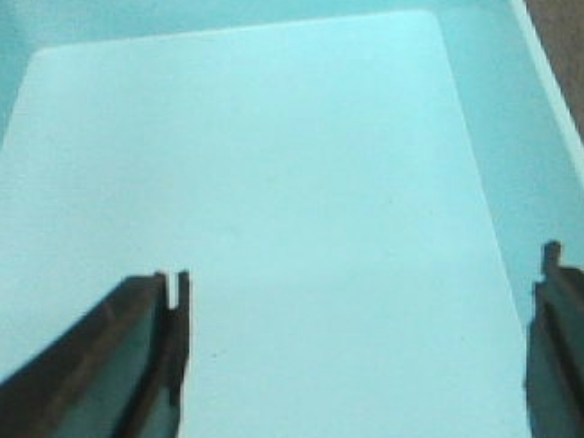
Guess how far the spot at pixel (503, 363) is from the lens. (in centimetres) Tell me briefly. Answer: Roughly 32.0 cm from the viewpoint.
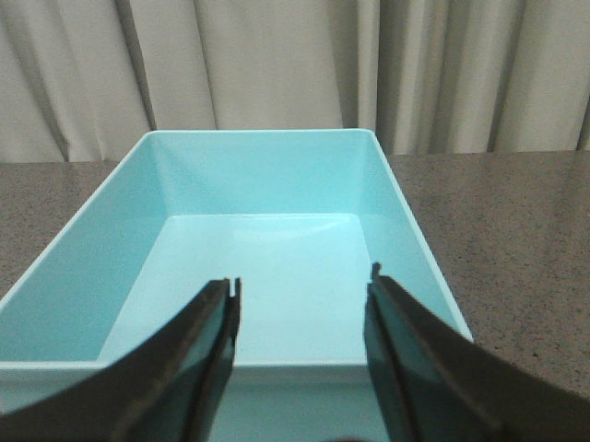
Guess how far the spot at pixel (359, 268) is from the lens. (in centimetres) Tell me briefly. Answer: Roughly 42.8 cm from the viewpoint.
